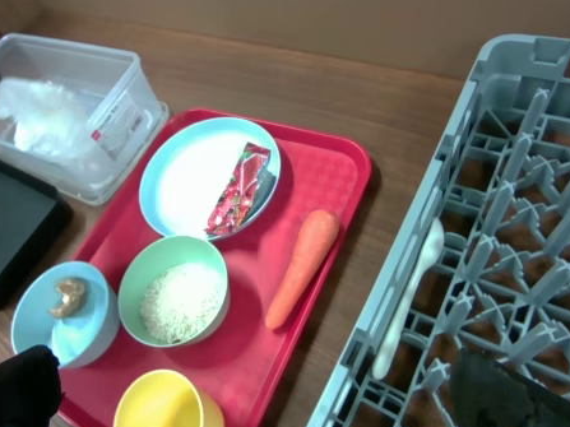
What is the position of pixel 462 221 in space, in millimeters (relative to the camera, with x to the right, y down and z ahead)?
(175, 8, 424)

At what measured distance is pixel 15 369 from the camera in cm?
7.5

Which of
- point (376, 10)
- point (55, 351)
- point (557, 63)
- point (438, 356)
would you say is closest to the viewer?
point (438, 356)

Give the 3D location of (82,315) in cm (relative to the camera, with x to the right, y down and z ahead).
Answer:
(-23.4, 11.8, 45.8)

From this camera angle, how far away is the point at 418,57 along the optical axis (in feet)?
1.73

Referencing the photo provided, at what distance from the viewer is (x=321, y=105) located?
0.55m

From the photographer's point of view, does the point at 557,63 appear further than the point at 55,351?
No

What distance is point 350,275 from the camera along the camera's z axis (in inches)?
16.78

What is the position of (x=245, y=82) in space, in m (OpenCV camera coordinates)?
(-0.059, -0.194, 0.609)

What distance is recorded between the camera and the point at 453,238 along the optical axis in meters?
0.40

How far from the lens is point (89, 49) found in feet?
1.82

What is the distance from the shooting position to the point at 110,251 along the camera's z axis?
50.2 cm

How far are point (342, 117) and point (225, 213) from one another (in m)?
0.20

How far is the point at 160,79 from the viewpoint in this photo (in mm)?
657

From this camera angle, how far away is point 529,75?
0.43 metres

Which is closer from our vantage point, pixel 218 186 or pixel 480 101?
pixel 480 101

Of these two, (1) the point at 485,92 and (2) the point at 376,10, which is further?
(2) the point at 376,10

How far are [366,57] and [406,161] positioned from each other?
17.6 centimetres

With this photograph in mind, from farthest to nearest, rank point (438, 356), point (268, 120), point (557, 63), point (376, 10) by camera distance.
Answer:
point (268, 120) > point (376, 10) > point (557, 63) > point (438, 356)

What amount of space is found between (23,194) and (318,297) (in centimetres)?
46.7

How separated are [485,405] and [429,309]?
1.054 ft

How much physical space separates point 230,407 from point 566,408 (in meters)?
0.36

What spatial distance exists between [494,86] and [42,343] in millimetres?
563
